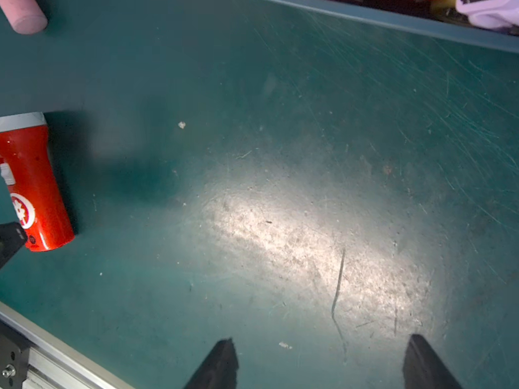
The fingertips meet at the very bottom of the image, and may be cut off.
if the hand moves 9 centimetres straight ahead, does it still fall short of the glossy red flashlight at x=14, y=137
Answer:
yes
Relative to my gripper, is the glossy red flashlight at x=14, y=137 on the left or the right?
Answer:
left
